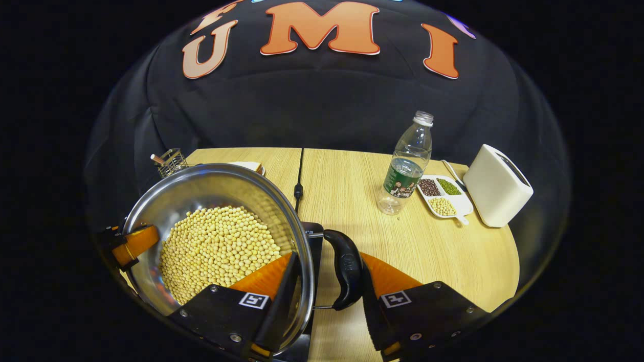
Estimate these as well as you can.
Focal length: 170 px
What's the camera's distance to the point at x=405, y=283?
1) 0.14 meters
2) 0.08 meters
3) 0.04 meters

2

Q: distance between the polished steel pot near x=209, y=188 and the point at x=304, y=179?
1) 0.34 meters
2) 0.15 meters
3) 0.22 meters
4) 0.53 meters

3

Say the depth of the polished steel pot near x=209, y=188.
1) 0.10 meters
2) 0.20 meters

2

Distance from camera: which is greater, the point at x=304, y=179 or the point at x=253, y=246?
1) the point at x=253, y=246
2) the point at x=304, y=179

2

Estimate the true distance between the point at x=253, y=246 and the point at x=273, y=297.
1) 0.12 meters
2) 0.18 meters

1

